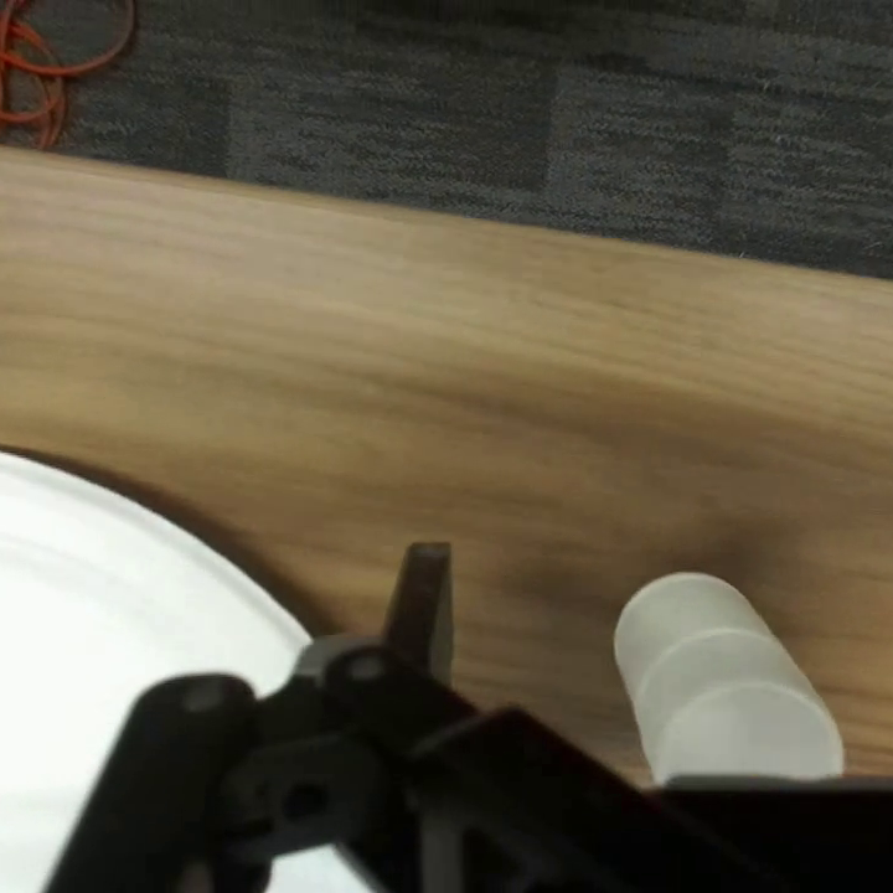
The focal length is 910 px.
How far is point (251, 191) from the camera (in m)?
0.186
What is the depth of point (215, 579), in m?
0.182
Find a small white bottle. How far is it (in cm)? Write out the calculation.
Pixel: (741, 713)
Opposite edges: (633, 712), (795, 662)
Size in pixels = sqrt((795 - 633)^2 + (712 - 662)^2) = 170 px
Physical size ≈ 3.0 cm
Depth = focal length * physical size / size in pixels = 910 * 3.0 / 170 = 16.1 cm
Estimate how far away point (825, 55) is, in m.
1.185
